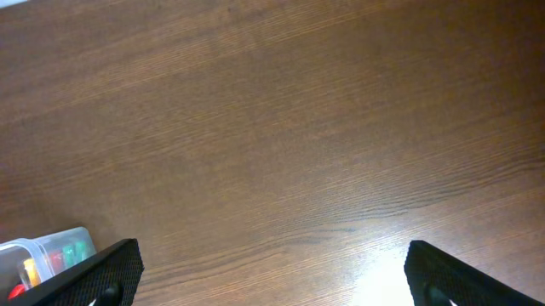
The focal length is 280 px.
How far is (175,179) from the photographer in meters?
0.366

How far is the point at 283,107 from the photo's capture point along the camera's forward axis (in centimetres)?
37.3

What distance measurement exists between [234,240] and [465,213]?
318mm

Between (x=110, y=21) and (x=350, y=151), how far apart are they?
0.368 m

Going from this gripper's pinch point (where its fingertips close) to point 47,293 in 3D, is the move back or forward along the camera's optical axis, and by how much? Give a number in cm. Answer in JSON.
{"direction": "back", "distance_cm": 3.6}

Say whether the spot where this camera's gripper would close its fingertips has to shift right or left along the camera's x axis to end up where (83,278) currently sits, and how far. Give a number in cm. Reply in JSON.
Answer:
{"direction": "left", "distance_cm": 4.6}

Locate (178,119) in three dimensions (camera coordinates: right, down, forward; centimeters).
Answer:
(-12.2, -4.3, 36.8)

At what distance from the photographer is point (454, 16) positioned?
383 mm

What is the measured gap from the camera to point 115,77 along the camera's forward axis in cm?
36.6

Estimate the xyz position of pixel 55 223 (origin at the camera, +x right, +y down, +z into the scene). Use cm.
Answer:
(-28.2, 9.4, 36.0)

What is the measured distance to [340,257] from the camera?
37.1cm

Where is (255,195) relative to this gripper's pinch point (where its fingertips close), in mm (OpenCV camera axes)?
(-20, 23, 274)

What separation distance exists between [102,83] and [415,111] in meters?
0.425

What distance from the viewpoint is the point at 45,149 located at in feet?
1.186

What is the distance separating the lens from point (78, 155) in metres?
0.363

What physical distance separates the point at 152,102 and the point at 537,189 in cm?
54.2

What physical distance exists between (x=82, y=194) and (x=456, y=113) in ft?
1.700

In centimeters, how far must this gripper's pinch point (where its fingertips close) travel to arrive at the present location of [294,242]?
29.0

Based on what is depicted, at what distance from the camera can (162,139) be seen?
36.7cm

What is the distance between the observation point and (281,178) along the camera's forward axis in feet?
1.215

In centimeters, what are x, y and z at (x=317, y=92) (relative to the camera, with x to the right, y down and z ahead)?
(6.4, -8.1, 37.4)

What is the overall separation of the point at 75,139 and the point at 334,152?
0.345m
